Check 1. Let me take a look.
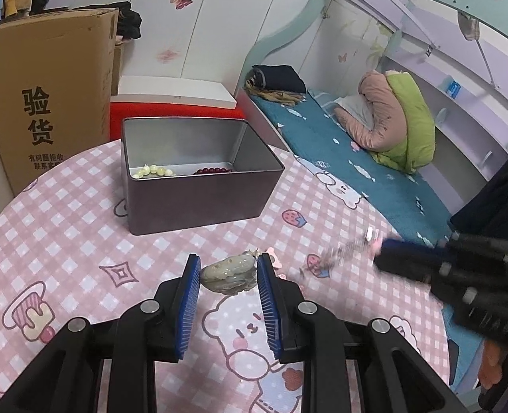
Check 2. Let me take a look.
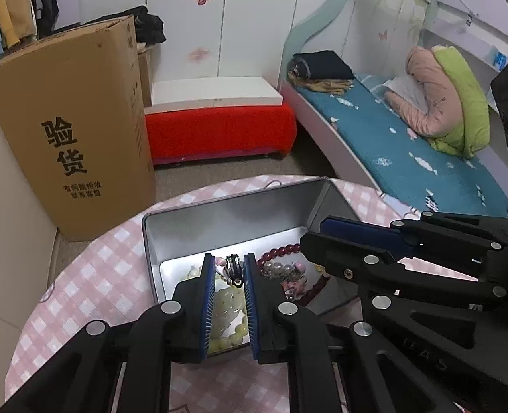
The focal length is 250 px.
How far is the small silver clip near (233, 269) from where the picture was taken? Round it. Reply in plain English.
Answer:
About 13 cm from the camera.
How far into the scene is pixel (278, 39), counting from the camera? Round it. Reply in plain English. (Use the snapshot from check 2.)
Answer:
The camera is 120 cm from pixel (278, 39).
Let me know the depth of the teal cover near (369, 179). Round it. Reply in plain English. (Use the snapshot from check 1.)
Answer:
That's 114 cm.
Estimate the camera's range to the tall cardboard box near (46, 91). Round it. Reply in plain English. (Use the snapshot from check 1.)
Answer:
Around 50 cm.
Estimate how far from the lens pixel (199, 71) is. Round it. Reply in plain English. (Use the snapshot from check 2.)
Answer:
I'd estimate 123 cm.
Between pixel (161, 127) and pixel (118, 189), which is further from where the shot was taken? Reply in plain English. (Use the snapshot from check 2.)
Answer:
Pixel (161, 127) is farther.
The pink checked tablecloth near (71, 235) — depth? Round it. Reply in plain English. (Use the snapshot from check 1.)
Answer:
It's about 18 cm away.
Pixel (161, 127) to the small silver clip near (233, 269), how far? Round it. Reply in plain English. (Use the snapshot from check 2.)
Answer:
About 108 cm.
